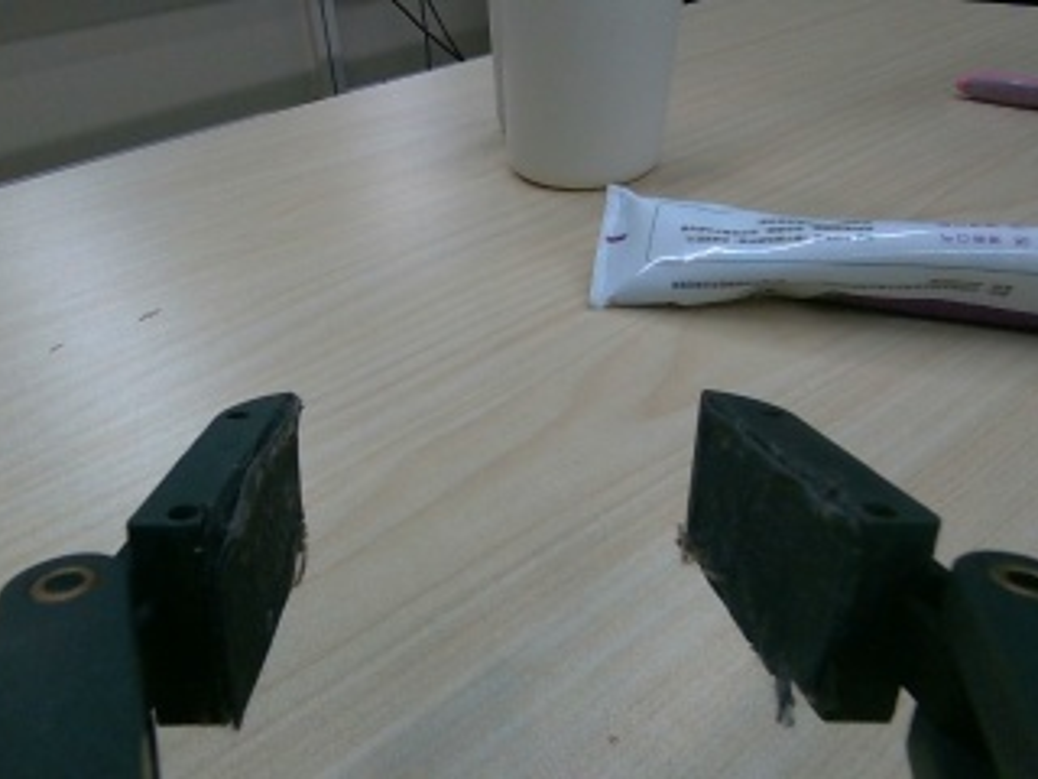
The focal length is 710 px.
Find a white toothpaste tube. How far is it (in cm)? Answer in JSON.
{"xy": [686, 251], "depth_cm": 21.8}
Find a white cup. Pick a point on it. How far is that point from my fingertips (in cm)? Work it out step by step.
Where the fingertips would meet: pixel (504, 430), depth ≈ 11.2 cm
White cup: pixel (582, 50), depth ≈ 26.8 cm
Ahead = object depth − fingertip depth = 26.8 − 11.2 = 15.6 cm
Right of the fingertips ≈ 4.5 cm
Down from the fingertips ≈ -13.6 cm
Total distance = √(ahead² + right² + down²) = √(15.6² + 4.5² + (-13.6)²) = 21.2 cm
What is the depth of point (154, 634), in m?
0.07
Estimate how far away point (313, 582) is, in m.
0.15
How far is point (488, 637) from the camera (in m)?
0.14
